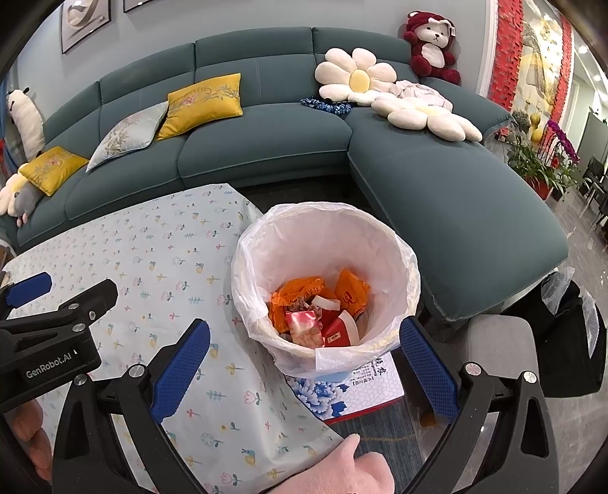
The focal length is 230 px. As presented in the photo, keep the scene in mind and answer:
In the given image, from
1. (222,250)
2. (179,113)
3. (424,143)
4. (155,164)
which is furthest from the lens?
(179,113)

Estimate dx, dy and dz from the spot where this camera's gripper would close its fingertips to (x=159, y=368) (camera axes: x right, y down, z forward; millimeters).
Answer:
(-57, 7, -59)

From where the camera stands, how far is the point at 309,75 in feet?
3.507

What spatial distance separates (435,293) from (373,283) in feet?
0.575

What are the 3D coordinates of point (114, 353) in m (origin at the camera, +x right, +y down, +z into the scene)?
(-0.282, 0.145, 0.240)

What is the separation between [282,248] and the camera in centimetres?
40.7

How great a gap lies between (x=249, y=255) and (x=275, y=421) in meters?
0.222

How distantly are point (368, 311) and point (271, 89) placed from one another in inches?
48.74

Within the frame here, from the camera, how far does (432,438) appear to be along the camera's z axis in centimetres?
47.1

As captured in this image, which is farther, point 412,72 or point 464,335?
point 412,72

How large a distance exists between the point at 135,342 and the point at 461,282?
1.970 feet

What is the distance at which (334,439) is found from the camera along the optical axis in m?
0.276

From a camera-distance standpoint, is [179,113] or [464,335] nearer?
[464,335]

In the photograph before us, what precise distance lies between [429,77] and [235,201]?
65.59 inches

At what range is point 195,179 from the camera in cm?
81.7

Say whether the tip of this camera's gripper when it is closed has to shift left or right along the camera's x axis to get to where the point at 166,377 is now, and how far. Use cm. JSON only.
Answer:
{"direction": "left", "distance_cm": 5.3}

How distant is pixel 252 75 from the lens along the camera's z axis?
3.323 feet

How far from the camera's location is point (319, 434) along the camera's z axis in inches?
10.91

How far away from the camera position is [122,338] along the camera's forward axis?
0.258 m

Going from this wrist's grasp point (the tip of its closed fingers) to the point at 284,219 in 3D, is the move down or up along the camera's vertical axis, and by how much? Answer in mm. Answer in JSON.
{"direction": "up", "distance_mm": 94}

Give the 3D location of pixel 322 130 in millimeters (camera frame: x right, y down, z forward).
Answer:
(68, -490, 833)

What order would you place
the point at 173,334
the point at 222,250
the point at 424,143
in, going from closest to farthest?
1. the point at 173,334
2. the point at 222,250
3. the point at 424,143

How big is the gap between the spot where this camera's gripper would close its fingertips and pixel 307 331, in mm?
277

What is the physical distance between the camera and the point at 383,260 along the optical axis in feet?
1.236

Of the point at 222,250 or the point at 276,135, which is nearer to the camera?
the point at 222,250

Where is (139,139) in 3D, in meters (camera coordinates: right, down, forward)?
(-0.751, -0.523, 0.774)

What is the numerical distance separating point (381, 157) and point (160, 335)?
0.738 m
